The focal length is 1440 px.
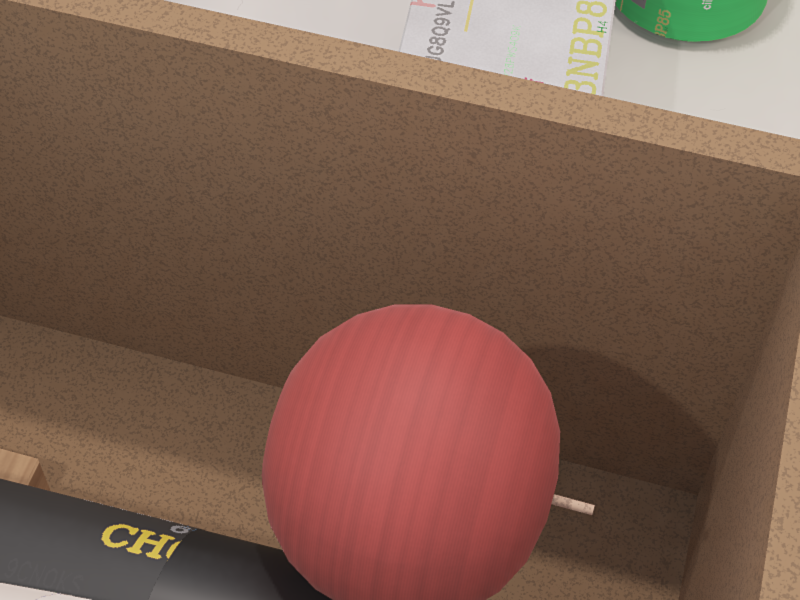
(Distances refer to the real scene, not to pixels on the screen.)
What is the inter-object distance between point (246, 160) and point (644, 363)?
13.7 cm

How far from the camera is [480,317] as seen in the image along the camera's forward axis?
451 mm

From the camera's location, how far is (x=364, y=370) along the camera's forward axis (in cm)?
32.9

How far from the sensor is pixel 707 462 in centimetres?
48.0

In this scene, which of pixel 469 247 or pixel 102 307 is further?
pixel 102 307

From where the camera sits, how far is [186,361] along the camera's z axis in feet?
1.721

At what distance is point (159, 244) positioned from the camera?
46.9cm

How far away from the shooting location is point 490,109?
0.376 metres

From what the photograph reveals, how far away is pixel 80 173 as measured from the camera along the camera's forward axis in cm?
45.0

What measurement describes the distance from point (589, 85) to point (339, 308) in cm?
12.6

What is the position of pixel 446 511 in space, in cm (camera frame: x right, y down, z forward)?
(1.0, 4.7, 32.0)

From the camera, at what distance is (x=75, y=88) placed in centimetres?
41.7

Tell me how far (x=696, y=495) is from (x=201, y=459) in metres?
0.172

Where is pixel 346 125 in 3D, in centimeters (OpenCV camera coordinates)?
(-1.5, -4.8, 39.7)

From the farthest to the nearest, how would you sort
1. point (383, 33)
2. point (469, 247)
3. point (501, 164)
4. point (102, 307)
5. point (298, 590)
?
point (383, 33) > point (102, 307) > point (469, 247) > point (501, 164) > point (298, 590)

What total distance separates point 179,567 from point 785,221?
0.179 metres

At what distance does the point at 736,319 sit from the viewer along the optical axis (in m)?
0.416

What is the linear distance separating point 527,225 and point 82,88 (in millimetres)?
134

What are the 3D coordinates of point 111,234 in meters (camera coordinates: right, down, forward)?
(-0.094, -0.021, 0.472)

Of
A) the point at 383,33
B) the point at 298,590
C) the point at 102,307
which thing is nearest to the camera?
the point at 298,590

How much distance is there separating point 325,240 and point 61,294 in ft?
0.397

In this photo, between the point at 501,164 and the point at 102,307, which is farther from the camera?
the point at 102,307

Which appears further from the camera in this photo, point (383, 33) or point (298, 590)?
point (383, 33)
